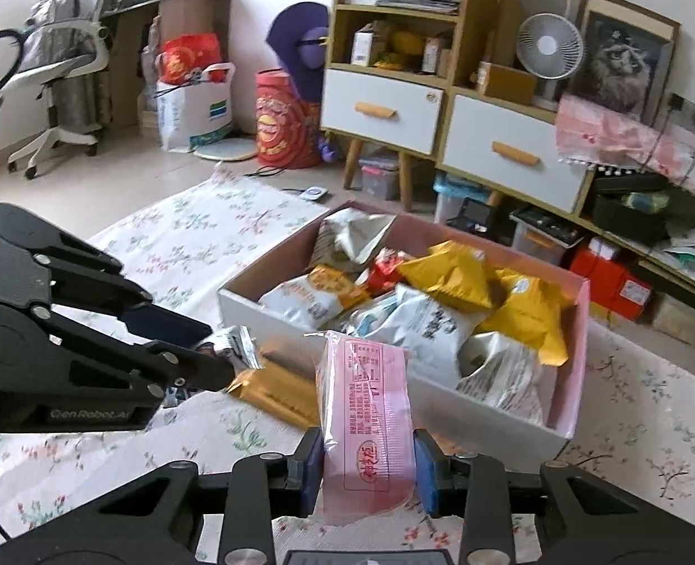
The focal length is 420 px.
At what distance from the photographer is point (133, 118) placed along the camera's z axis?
1938 mm

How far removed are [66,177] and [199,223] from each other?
1.51 m

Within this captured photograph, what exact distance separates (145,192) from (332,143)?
2.177 feet

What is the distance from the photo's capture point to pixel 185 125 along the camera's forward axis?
4.996 ft

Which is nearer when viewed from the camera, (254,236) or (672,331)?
(254,236)

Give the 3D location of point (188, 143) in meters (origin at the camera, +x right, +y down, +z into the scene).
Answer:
(-0.660, -0.597, 1.580)

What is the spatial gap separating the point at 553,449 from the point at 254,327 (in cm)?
20.9

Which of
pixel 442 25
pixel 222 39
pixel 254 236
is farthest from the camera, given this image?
pixel 222 39

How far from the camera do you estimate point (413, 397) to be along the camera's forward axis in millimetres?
235

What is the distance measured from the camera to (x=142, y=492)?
0.231ft

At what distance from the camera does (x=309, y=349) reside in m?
0.26

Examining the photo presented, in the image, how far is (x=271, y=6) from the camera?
54.77 inches

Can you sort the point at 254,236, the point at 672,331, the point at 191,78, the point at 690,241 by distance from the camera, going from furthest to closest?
the point at 191,78
the point at 672,331
the point at 690,241
the point at 254,236

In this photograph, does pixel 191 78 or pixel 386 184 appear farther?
pixel 191 78

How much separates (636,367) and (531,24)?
0.93m

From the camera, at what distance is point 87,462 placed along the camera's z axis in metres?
0.21

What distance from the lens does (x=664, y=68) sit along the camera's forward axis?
2.476ft

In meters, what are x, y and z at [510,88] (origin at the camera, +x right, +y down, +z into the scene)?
(0.381, -0.485, 0.876)

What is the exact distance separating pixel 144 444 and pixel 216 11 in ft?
6.44

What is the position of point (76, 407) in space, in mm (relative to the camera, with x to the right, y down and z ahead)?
(-85, 35, 104)

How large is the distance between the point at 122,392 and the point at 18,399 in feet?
0.13

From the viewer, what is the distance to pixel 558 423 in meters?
0.23
